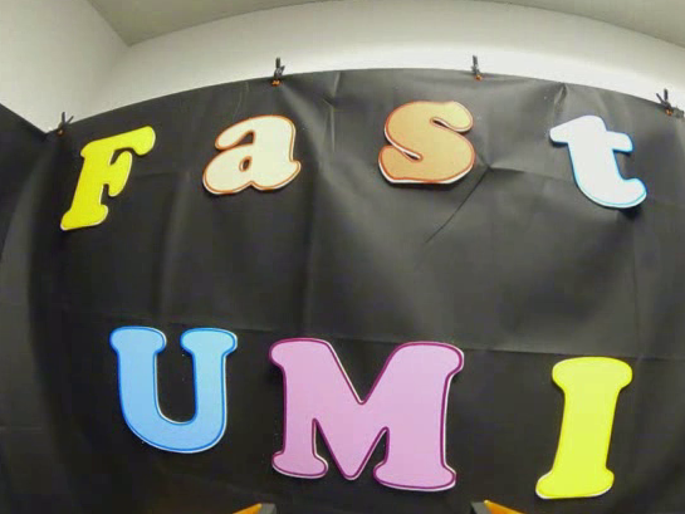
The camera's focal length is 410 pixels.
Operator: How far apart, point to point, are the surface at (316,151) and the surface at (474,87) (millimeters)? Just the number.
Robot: 411
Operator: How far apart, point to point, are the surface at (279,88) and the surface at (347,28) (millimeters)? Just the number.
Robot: 341
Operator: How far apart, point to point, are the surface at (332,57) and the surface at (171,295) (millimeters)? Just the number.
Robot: 793
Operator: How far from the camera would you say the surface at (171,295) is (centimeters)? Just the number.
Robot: 79.9
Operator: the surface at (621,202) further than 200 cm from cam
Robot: no
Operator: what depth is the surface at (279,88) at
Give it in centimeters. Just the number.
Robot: 93.1
